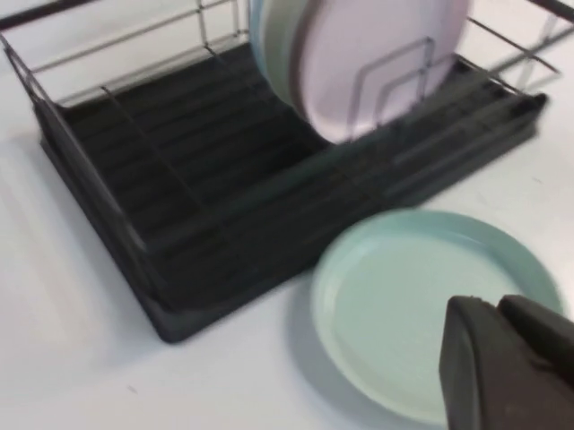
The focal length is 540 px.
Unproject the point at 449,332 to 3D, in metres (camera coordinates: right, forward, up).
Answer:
(0.034, 0.116, -0.024)

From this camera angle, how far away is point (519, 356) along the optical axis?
8.5cm

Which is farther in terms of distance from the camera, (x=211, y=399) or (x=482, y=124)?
(x=482, y=124)

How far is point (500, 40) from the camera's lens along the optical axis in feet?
2.056

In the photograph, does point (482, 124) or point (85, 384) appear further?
point (482, 124)

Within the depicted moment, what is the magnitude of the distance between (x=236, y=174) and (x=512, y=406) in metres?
0.461

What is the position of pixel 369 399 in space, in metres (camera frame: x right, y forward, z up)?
(0.054, 0.373, -0.122)

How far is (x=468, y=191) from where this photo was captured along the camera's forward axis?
1.629 ft

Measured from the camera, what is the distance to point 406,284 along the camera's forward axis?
436mm

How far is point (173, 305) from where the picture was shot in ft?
1.419

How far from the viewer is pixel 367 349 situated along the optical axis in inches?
15.90

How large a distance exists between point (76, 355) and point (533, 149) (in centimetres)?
44.2

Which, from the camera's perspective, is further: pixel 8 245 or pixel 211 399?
pixel 8 245

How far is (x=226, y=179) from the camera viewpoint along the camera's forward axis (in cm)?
51.7

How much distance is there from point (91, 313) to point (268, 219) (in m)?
0.168

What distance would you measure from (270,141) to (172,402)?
0.262m

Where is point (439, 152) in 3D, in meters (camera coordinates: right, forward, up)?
(0.141, 0.512, 0.063)

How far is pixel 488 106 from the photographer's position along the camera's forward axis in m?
0.545

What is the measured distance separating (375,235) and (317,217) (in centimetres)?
5.4

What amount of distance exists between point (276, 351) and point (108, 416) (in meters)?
0.131

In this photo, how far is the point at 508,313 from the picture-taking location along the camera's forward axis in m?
0.105
